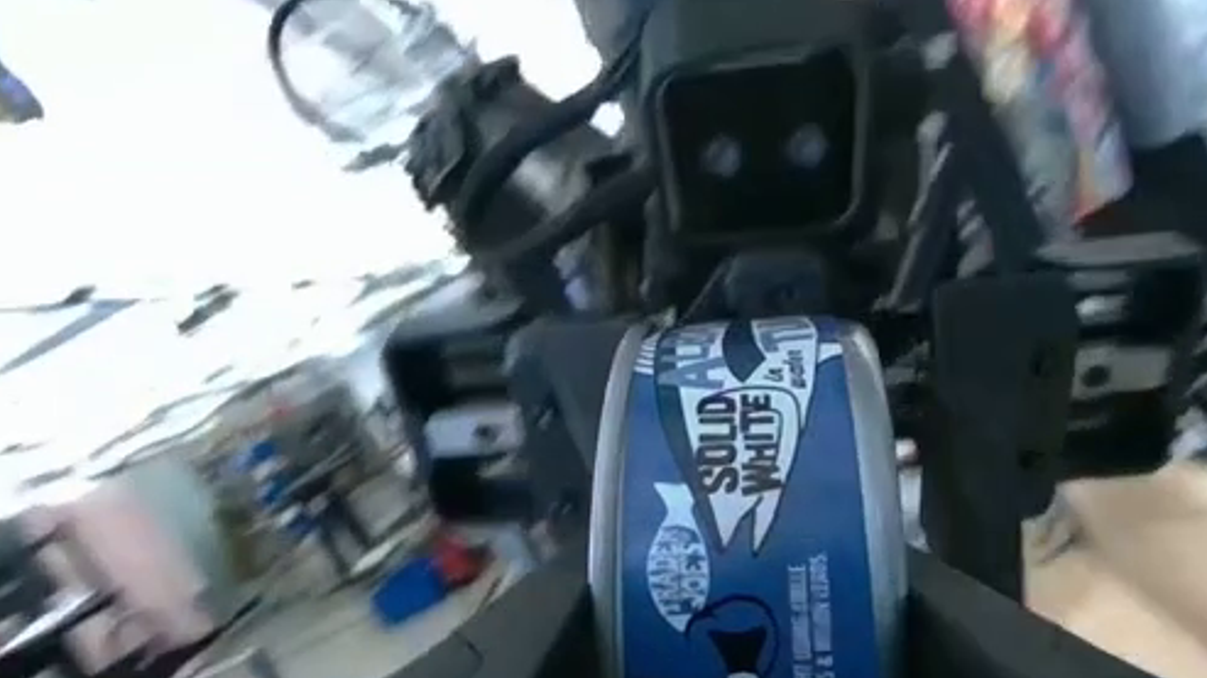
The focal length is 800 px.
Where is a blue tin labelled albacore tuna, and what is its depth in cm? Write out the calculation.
Position in the image: (747, 522)
Edge pixels: (596, 594), (902, 591)
Size in the image = √((902 - 596)² + (594 - 591)²) = 306 px
Real size ≈ 3.3 cm
Distance = focal length · real size / size in the image = 800 · 3.3 / 306 = 8.6 cm
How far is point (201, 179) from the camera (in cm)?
401.4
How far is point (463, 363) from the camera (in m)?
0.19
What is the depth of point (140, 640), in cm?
401.1
